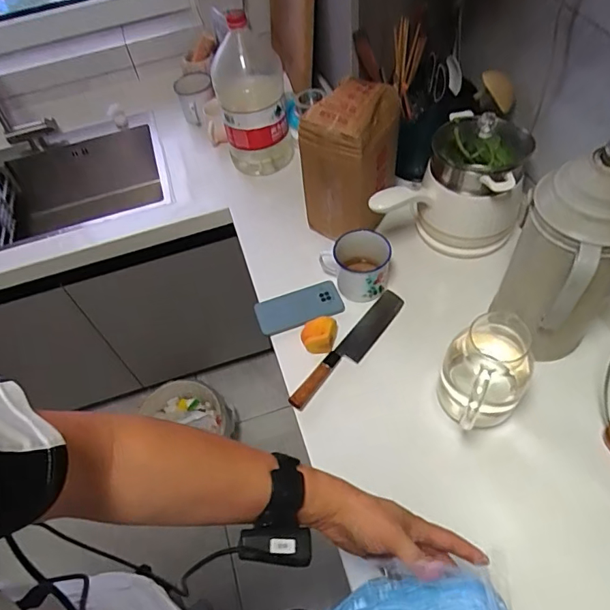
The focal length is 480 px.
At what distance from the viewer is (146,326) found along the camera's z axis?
1.370 metres

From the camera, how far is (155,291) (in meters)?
1.298

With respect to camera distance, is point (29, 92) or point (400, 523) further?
point (29, 92)

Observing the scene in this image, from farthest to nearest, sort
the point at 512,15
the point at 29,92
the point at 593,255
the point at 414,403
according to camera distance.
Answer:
the point at 29,92 > the point at 512,15 > the point at 414,403 > the point at 593,255

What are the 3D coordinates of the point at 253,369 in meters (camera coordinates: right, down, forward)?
(-0.187, 0.234, 1.737)

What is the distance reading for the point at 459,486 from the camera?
0.765 m

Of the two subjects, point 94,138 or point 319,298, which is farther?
point 94,138

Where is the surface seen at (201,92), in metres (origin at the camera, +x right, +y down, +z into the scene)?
(-0.276, -0.566, 1.287)

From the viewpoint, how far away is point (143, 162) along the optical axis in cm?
142.6

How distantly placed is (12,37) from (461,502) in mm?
1406

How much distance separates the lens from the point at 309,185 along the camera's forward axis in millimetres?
985

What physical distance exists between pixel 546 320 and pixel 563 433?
0.184m

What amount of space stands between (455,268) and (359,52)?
19.29 inches

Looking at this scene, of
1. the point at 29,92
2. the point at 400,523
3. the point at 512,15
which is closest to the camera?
the point at 400,523

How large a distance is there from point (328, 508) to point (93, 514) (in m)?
0.227

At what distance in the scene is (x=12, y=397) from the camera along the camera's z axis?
375mm

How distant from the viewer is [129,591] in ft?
1.669

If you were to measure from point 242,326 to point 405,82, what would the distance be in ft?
2.678

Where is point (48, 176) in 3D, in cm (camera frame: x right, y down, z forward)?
(-74.2, -37.1, 139.1)

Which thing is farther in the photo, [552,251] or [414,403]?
[414,403]

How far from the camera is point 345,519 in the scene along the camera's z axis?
0.496 m

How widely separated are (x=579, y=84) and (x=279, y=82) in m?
0.599

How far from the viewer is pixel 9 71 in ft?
4.070
